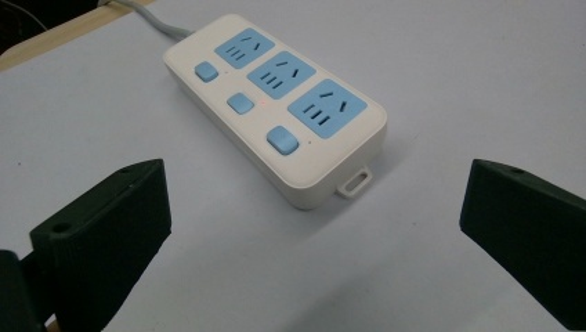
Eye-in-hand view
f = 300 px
depth to pixel 109,296	0.065 m
depth at pixel 295,103	0.175 m
Distance (pixel 420,58, pixel 369,309)	0.175 m
sensor-to-pixel 351,15 distance	0.258 m
lens-to-pixel 286,140 distance	0.160 m
farther object (pixel 369,309 | pixel 105,47)	pixel 105,47
